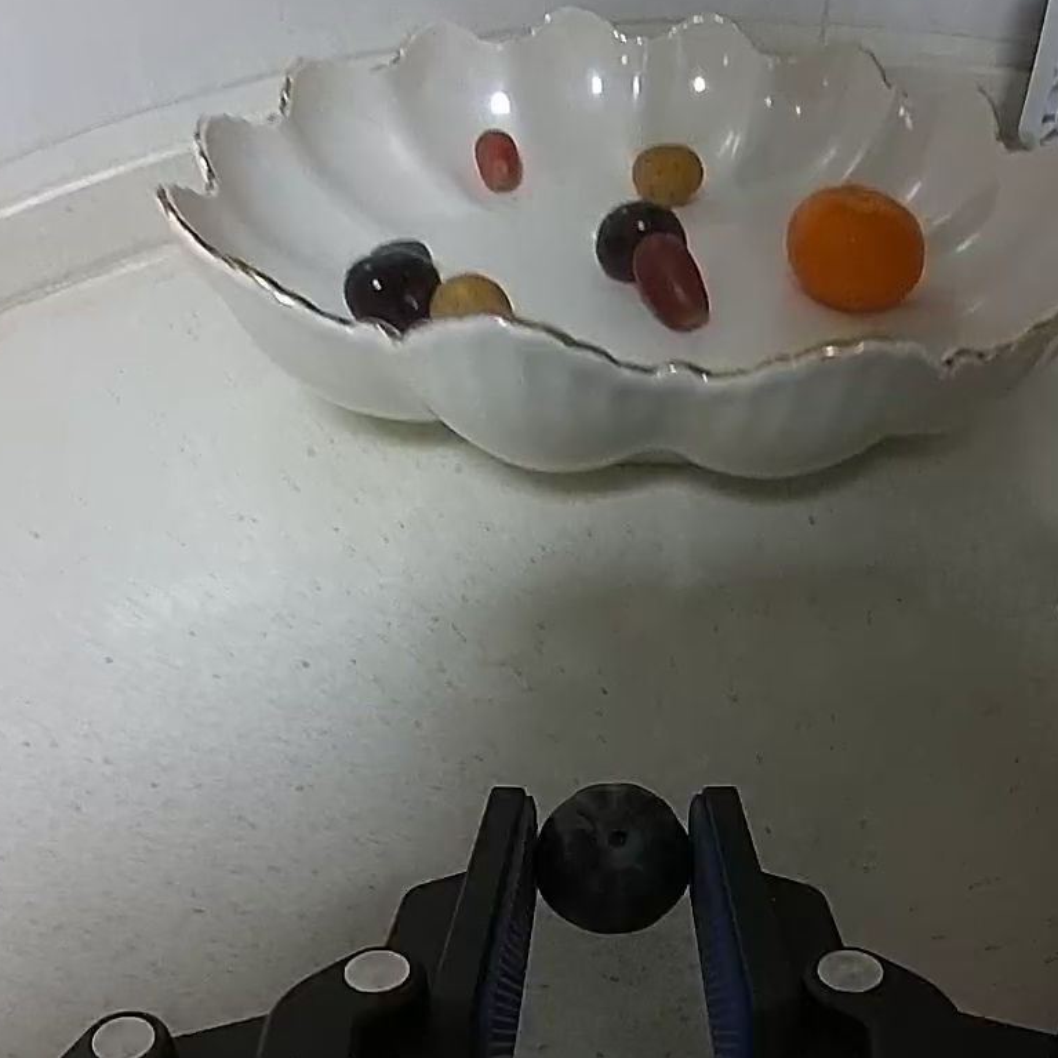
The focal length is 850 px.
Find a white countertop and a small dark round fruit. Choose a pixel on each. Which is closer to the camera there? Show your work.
White countertop: at (71, 737), depth ~ 16.2 cm
Small dark round fruit: at (611, 857), depth ~ 11.4 cm
Comparison: 11.4 < 16.2
Answer: small dark round fruit
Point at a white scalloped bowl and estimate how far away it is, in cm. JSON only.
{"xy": [691, 406], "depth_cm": 15.3}
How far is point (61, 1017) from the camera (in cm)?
12.2
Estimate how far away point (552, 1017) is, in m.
0.132
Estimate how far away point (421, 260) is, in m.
0.234
